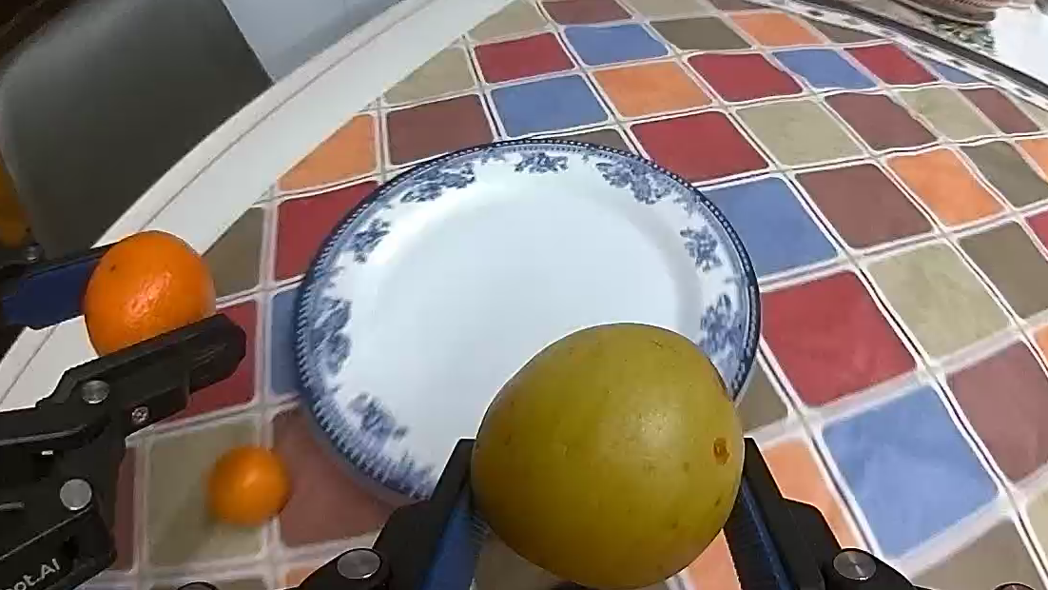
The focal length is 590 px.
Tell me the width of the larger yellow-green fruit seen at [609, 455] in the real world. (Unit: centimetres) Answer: 4.5 centimetres, roughly.
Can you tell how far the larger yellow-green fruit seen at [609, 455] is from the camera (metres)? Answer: 0.083 metres, roughly.
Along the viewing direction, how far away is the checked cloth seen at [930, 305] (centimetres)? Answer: The camera is 27.5 centimetres from the checked cloth seen at [930, 305].
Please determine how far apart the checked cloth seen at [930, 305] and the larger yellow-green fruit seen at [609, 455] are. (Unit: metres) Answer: Estimated: 0.257 metres.
